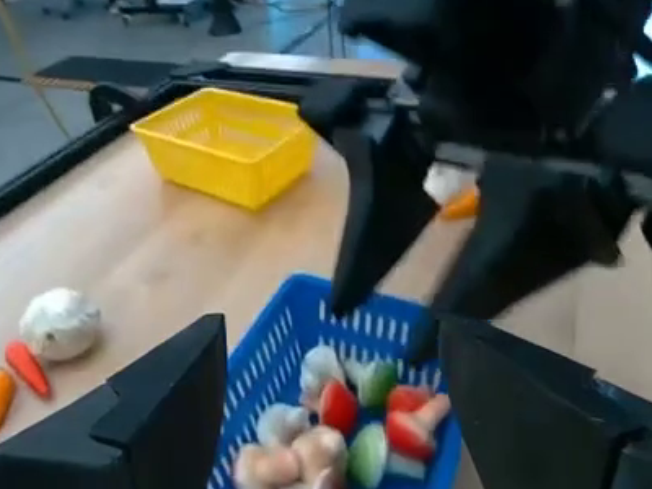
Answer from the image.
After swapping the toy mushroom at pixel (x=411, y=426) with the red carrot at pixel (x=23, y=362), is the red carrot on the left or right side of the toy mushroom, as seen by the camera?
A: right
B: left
A
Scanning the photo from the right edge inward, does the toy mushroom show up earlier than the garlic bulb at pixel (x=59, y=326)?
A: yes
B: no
A
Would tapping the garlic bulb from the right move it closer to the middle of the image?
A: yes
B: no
B
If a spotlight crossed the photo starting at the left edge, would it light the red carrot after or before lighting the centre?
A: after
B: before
B
